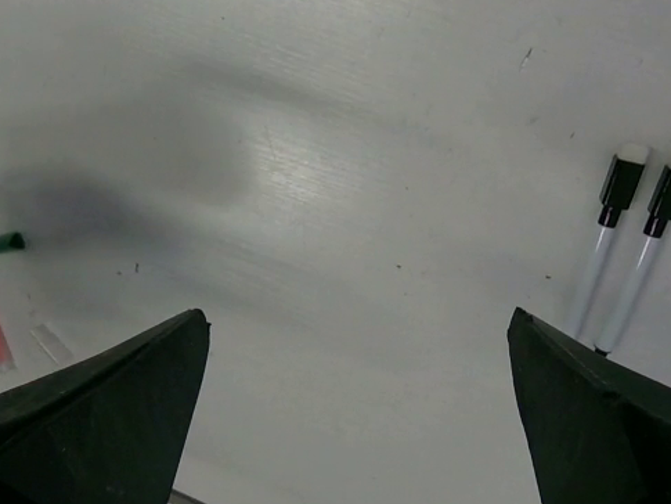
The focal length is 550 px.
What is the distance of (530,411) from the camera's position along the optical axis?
127 mm

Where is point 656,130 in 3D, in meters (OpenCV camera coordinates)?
(0.150, -0.057, 0.243)

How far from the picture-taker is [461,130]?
272 millimetres

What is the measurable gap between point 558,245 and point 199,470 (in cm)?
31.0

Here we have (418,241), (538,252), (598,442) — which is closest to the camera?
(598,442)

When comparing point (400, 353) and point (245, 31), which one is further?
point (400, 353)

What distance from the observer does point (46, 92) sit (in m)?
0.345

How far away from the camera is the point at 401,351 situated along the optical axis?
1.069 ft

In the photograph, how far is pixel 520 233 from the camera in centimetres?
27.9

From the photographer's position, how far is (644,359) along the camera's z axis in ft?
0.918

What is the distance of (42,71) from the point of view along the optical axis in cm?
34.2

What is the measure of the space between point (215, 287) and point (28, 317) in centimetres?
16.7

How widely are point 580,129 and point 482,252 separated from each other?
0.079 metres

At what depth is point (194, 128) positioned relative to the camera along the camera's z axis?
1.052 feet

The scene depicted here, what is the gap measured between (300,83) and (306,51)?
16mm

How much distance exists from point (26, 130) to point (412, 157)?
0.251 meters

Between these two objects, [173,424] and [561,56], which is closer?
[173,424]

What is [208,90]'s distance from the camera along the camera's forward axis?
310 mm

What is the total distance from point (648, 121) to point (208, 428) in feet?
1.118

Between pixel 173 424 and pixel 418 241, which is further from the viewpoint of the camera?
pixel 418 241

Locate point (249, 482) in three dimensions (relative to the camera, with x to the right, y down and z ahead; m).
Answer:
(-0.063, 0.170, 0.404)

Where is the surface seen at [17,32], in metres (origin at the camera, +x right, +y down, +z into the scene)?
(-0.190, -0.131, 0.337)

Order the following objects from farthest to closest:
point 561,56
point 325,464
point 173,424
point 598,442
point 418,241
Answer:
point 325,464, point 418,241, point 561,56, point 173,424, point 598,442
